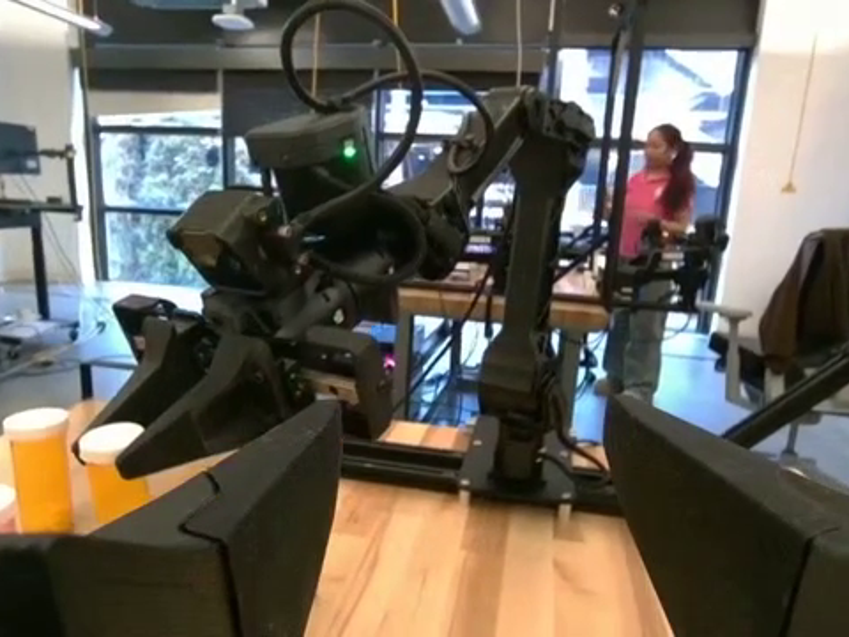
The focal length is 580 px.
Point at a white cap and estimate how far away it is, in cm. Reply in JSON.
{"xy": [108, 439], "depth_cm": 25.9}
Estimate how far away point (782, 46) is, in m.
3.778
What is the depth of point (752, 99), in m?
3.850
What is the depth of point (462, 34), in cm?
419.9
